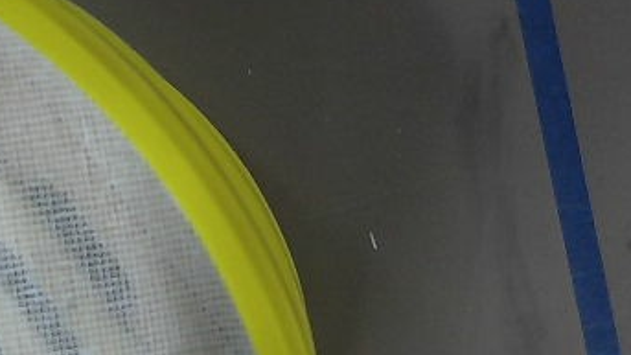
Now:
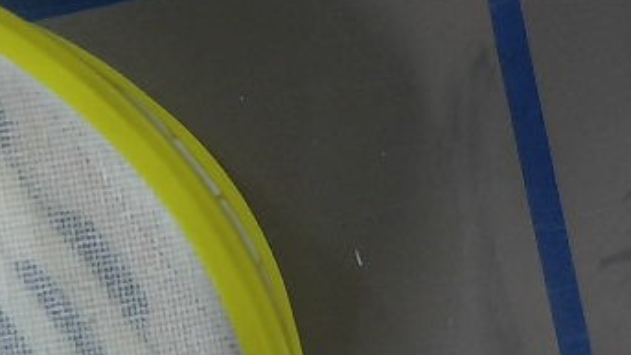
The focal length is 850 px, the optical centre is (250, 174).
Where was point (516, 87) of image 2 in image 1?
[539, 60]
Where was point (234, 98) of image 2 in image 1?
[241, 71]
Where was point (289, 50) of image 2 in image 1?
[300, 20]
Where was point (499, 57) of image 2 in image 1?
[522, 28]
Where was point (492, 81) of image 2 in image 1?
[514, 54]
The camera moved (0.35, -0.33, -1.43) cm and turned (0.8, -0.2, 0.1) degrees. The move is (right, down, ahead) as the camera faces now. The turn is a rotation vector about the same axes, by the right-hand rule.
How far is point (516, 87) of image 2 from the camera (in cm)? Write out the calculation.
In image 1: (539, 60)
Lens distortion: small
With the camera's turn undone = (539, 60) rotated by (-0.8, 0.2, -0.1) degrees = (542, 71)
Parallax in x = 542 - 516 = 26 px
Pixels from centre = 542 - 250 = 292 px
Depth = (focal length * move right - pixels from centre * move ahead) / parallax = (850 * 0.35 - 292 * (-1.43)) / 26 = (297.5 - (-417.56)) / 26 = 715.06 / 26 = 27.5 cm
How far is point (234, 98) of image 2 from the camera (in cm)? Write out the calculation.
In image 1: (241, 71)
Lens distortion: small
With the camera's turn undone = (241, 71) rotated by (-0.8, 0.2, -0.1) degrees = (244, 83)
Parallax in y = 83 - 98 = -15 px
Pixels from centre = 83 - 174 = -91 px
Depth = (focal length * move down - pixels from centre * move ahead) / parallax = (850 * (-0.33) - (-91) * (-1.43)) / (-15) = (-280.5 - 130.13) / (-15) = -410.63 / (-15) = 27.4 cm
